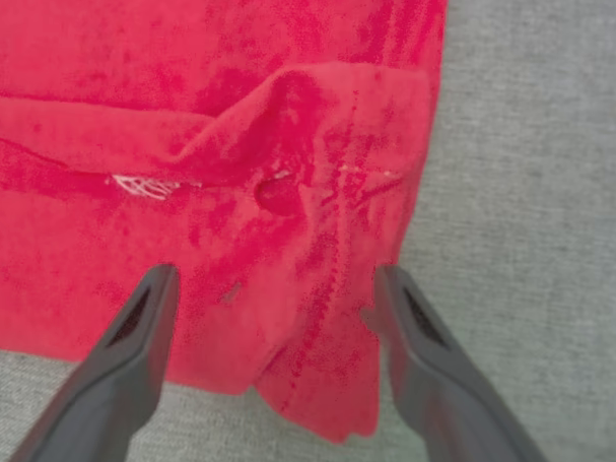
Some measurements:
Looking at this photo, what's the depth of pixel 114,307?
Roughly 13.5 cm.
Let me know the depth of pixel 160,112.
Its depth is about 13.7 cm.
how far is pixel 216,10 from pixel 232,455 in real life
About 12.9 cm apart.
